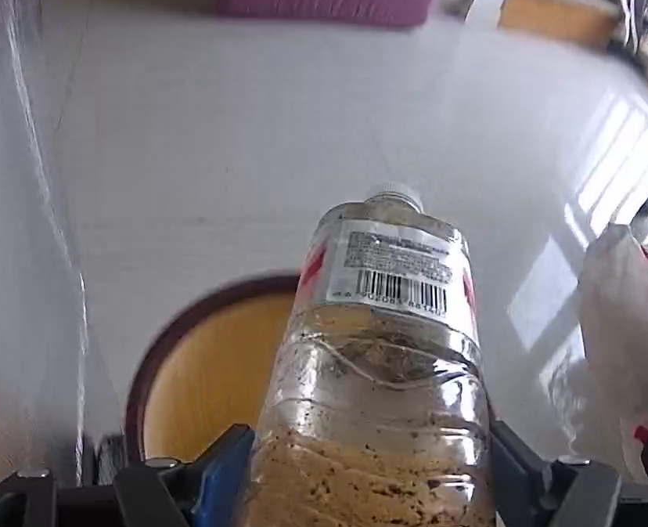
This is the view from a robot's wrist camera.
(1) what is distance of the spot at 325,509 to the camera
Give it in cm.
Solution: ~10.1 cm.
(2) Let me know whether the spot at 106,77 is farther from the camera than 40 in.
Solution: Yes.
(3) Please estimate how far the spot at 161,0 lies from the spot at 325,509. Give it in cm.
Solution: ~210.4 cm.
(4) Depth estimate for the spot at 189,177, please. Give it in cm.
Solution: ~128.5 cm.
